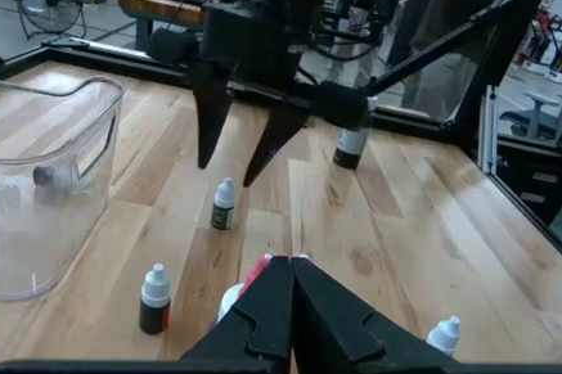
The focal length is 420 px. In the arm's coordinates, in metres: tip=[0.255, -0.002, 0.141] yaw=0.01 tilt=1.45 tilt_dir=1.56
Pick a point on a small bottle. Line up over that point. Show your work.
Small bottle: at (156, 293)
Going straight down, the gripper lands: below the image
Gap right in the image ≈ -0.054 m
Gap up in the image ≈ 0.110 m
Image right, in the arm's axes = (cos(yaw), sin(yaw)) = (cos(0.01), sin(0.01)) = (1.000, 0.010)
Image up, in the arm's axes = (-sin(yaw), cos(yaw)) = (-0.010, 1.000)
Move = gap right × image right + gap up × image up = -0.054 × (1.000, 0.010) + 0.110 × (-0.010, 1.000) = (-0.055, 0.109) m
Goal = tip + move = (0.255, -0.002) + (-0.055, 0.109) = (0.200, 0.107) m
Length of the move = √((-0.055)² + 0.109²) = 0.122 m
Lined up before moving (within 0.02 m)? 0.122 ≥ 0.02, so no
